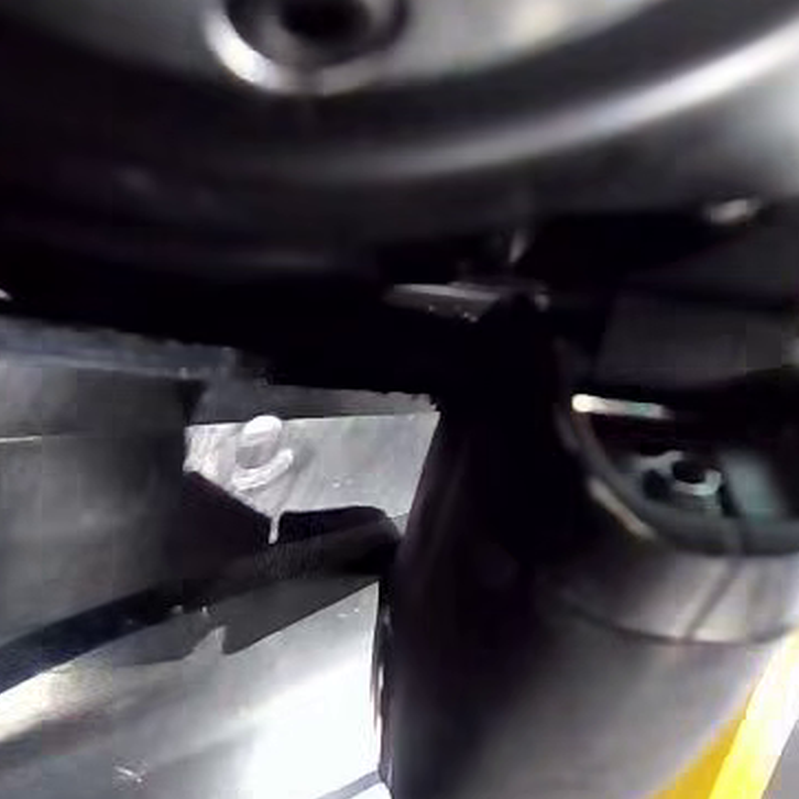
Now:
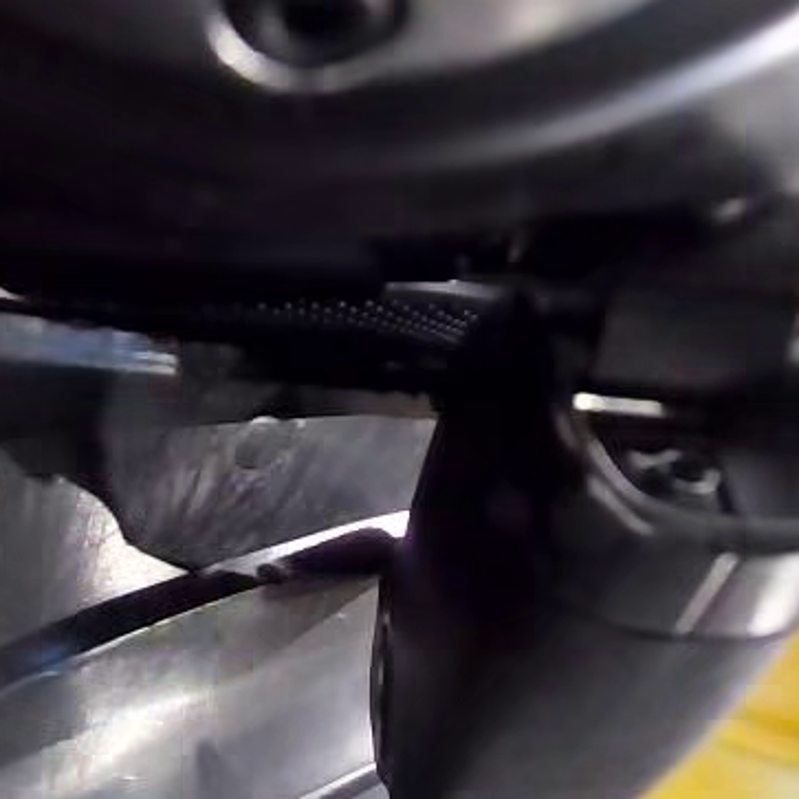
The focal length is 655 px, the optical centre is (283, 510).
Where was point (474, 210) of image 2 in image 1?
on the gripper
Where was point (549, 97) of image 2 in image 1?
on the gripper
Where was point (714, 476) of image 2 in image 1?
on the gripper
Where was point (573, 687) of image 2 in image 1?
on the gripper
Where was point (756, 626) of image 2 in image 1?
on the gripper
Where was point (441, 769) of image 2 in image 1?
on the gripper
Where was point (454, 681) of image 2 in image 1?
on the gripper
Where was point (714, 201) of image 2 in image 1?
on the gripper
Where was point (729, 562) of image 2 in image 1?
on the gripper
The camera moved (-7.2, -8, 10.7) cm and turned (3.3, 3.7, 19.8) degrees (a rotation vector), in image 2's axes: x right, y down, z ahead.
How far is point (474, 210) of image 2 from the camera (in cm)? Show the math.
In image 1: it moves with the camera, so can't triangulate
Estimated depth ≈ 4.8 cm
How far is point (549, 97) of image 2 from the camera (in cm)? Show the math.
In image 1: it moves with the camera, so can't triangulate
Estimated depth ≈ 4.2 cm
